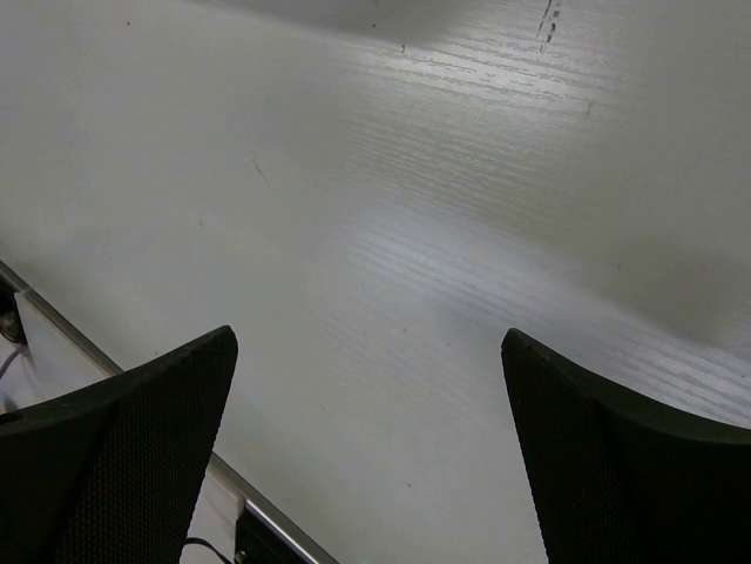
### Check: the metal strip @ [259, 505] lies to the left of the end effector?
yes

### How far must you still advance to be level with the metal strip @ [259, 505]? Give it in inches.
approximately 0.5 inches

